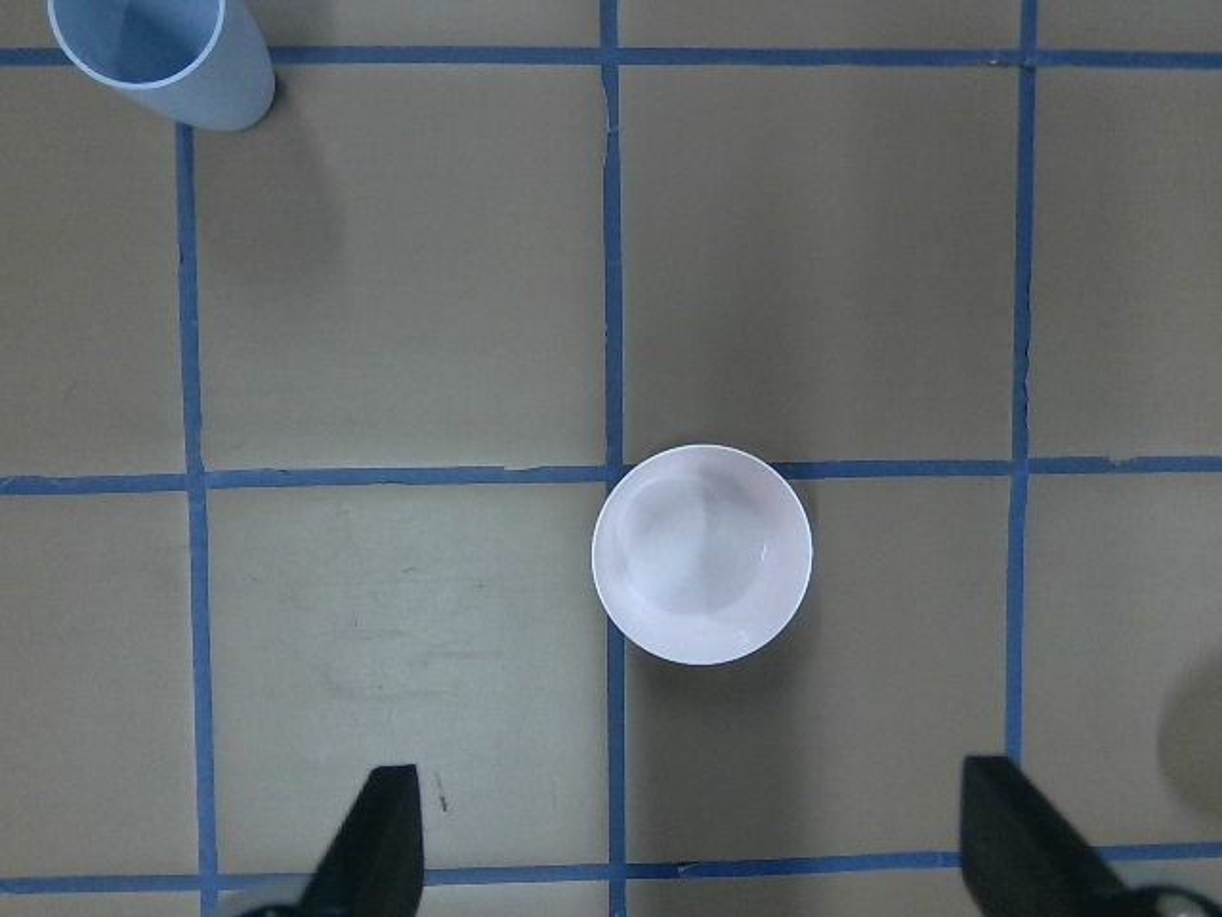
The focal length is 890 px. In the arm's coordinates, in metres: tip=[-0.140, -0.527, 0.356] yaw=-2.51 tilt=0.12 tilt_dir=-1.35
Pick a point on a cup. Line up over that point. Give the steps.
Cup: at (205, 77)
Spot straight below the gripper: (615, 560)
Error right in the picture ≈ -0.191 m
Error up in the picture ≈ 0.239 m
Picture right, in the arm's axes = (cos(yaw), sin(yaw)) = (cos(-2.51), sin(-2.51)) = (-0.807, -0.590)
Picture up, in the arm's axes = (-sin(yaw), cos(yaw)) = (0.590, -0.807)
Move = error right × picture right + error up × picture up = -0.191 × (-0.807, -0.590) + 0.239 × (0.590, -0.807) = (0.295, -0.080) m
Target = tip + move = (-0.140, -0.527) + (0.295, -0.080) = (0.155, -0.607) m
Distance to move = √(0.295² + (-0.080)²) = 0.306 m
Already lined up (within 0.02 m)? 0.306 ≥ 0.02, so no
